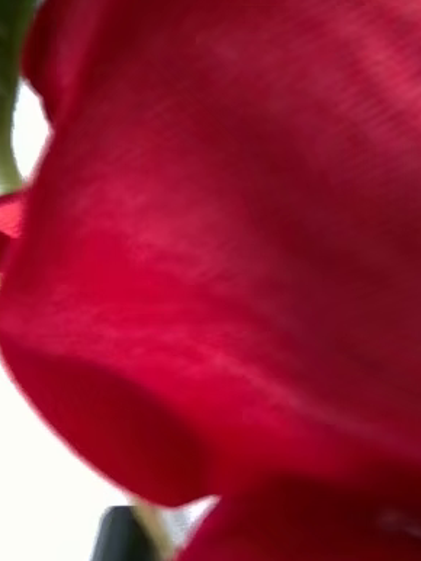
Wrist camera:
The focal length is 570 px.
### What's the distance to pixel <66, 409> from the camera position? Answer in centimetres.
9 cm

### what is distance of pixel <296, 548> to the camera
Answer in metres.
0.09 m

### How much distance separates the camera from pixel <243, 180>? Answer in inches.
3 in

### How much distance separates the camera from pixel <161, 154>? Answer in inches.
3 in

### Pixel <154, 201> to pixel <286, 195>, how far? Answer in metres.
0.02 m

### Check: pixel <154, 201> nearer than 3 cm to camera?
No

